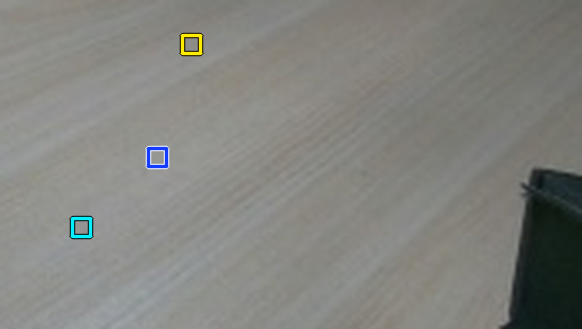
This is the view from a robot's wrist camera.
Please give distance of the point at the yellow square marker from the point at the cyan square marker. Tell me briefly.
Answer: I get 8.2 cm.
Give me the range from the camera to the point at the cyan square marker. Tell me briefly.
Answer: About 17.0 cm from the camera.
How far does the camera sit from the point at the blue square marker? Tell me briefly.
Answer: Approximately 19.2 cm.
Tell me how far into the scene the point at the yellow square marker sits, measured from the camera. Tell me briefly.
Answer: Maybe 22.9 cm.
